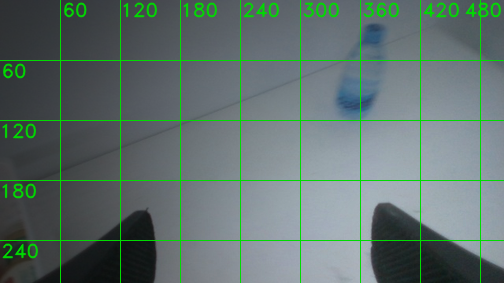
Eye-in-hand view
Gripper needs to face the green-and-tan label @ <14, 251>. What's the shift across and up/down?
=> Roughly 29.6 cm left and 21.7 cm down.
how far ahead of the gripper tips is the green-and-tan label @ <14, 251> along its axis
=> Something like 26.1 cm.
